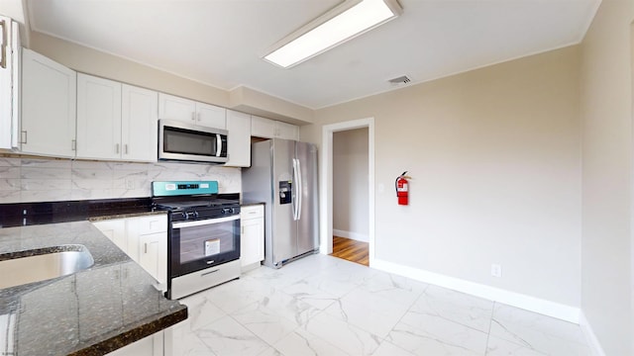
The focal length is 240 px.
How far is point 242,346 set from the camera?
177 cm

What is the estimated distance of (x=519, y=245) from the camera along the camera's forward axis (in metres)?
2.30

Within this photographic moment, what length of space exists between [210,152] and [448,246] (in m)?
2.95

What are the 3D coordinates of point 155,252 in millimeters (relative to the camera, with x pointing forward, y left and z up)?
(2322, 1557, -719)

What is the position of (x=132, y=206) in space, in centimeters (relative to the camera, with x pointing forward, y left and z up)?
(258, 198, -30)

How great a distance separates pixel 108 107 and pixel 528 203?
13.2 ft

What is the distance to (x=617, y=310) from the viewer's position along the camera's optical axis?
4.42 ft

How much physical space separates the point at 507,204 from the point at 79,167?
163 inches

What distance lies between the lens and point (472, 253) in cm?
255

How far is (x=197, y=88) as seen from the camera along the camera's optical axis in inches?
111

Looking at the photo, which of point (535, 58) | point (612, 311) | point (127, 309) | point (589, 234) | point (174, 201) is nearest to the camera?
point (127, 309)

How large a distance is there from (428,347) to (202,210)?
94.0 inches

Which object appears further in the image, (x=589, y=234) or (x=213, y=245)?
(x=213, y=245)

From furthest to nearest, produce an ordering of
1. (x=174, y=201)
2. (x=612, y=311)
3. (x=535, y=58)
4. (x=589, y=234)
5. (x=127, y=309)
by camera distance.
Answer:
(x=174, y=201) > (x=535, y=58) > (x=589, y=234) > (x=612, y=311) > (x=127, y=309)

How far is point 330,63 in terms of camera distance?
8.05 feet

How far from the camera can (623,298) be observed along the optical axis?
50.5 inches

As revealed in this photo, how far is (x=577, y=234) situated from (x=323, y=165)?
2867 millimetres

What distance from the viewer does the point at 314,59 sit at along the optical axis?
7.82ft

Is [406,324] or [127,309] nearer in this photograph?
[127,309]

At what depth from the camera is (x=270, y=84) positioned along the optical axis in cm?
297

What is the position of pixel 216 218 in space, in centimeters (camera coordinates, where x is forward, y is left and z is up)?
(272, 113, -45)

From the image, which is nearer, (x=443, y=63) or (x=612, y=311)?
(x=612, y=311)

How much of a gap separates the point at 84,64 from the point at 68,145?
0.74 m
